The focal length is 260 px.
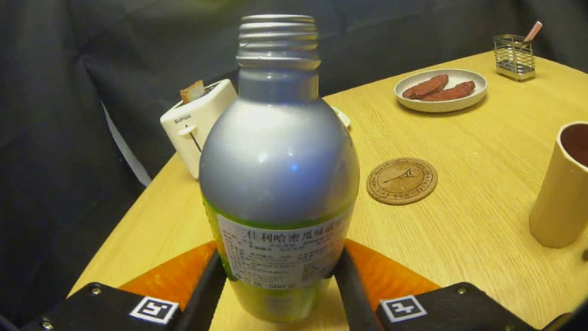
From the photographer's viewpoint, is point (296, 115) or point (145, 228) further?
point (145, 228)

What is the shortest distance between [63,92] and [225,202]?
878mm

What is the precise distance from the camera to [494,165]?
258 mm

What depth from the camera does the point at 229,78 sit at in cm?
71.6

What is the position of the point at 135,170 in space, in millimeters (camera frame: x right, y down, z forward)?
(-588, 36, 834)

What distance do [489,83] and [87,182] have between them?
45.23 inches

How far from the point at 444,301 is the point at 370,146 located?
36.0 centimetres

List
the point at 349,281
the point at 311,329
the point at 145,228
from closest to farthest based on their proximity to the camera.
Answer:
the point at 349,281 → the point at 311,329 → the point at 145,228

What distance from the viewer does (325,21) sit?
64.3 centimetres

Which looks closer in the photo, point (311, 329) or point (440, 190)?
point (311, 329)

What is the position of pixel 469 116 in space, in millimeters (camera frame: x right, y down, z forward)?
(307, -89, 367)

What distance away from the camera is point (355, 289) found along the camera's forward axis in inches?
3.75

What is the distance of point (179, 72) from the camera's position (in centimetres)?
69.2

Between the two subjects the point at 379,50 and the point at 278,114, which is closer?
the point at 278,114

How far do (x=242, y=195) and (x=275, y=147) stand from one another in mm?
20

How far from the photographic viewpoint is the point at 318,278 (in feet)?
0.373

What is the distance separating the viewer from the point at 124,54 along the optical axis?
2.075ft

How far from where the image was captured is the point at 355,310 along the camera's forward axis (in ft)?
0.287

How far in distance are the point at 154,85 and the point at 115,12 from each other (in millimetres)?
345

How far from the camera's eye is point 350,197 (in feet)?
0.305

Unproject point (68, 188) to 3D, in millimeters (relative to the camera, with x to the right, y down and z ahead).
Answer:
(-681, 106, 560)

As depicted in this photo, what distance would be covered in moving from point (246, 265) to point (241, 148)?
0.059 metres

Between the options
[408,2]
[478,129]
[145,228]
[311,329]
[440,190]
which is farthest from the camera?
[408,2]
